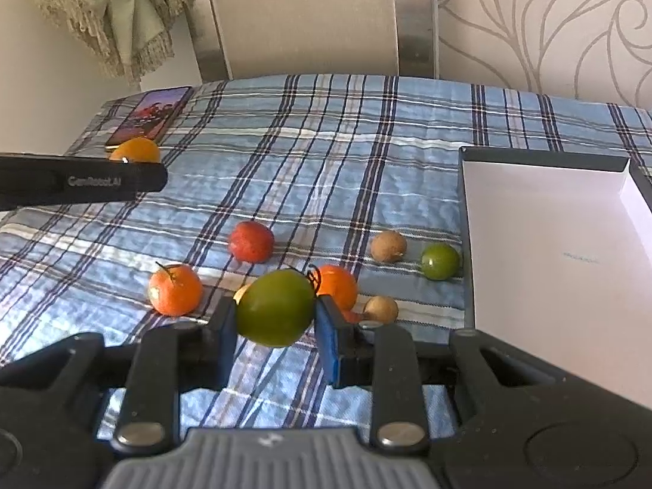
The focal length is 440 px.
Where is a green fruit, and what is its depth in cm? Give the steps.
Pixel: (277, 306)
Opposite edges: (256, 343), (299, 272)
Size in pixels = sqrt((299 - 256)**2 + (343 - 272)**2) = 83 px
Physical size ~ 2.6 cm
Distance = focal length * physical size / size in pixels = 440 * 2.6 / 83 = 13.8 cm
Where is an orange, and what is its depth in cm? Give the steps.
Pixel: (174, 290)
Opposite edges: (147, 290), (202, 290)
Size in pixels = 202 - 147 = 55 px
Physical size ~ 4.0 cm
Distance = focal length * physical size / size in pixels = 440 * 4.0 / 55 = 32.0 cm
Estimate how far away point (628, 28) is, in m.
0.459
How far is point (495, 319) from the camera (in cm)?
25.7
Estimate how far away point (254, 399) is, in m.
0.242
